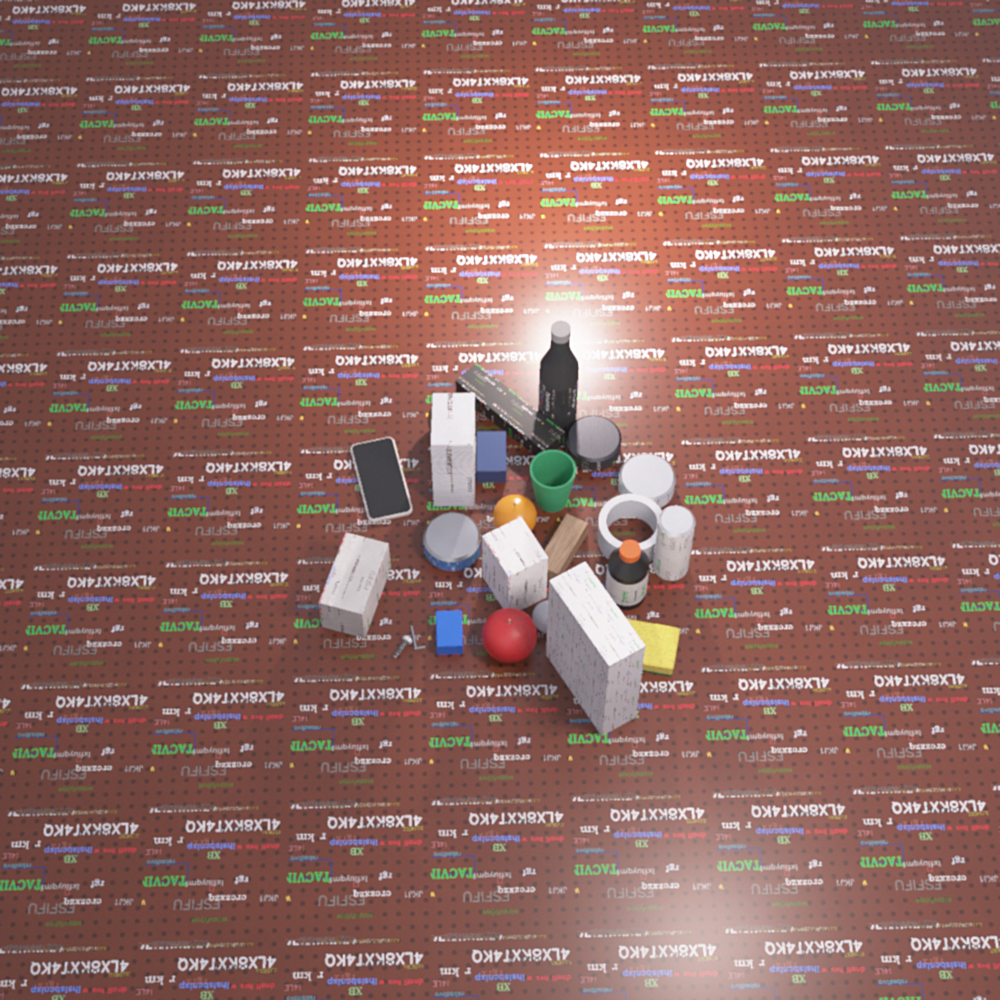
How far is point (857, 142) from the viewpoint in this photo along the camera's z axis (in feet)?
11.234

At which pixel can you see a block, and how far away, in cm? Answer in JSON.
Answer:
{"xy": [449, 632], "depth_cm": 290.5}

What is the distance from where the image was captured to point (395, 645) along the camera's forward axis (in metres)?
2.923

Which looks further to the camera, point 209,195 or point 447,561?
point 209,195

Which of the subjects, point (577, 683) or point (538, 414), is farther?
point (538, 414)

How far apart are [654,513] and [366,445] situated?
45.8 centimetres

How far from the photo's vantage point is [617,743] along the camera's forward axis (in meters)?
2.842

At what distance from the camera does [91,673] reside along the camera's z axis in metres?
2.900

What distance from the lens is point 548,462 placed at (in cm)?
301.7

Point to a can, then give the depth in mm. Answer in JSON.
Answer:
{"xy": [648, 478], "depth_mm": 3031}

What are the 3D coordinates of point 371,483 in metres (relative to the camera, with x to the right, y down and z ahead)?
(-0.195, -0.025, 3.058)

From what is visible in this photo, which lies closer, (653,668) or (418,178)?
(653,668)

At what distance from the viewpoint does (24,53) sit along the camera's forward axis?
11.588 ft

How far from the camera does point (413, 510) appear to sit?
304.3cm

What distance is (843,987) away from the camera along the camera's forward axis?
265.9 cm

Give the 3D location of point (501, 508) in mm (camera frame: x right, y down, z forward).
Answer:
(2, 13, 2981)

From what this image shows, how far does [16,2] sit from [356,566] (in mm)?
1368

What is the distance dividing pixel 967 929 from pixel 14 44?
2.187 metres

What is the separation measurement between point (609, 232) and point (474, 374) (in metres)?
0.382
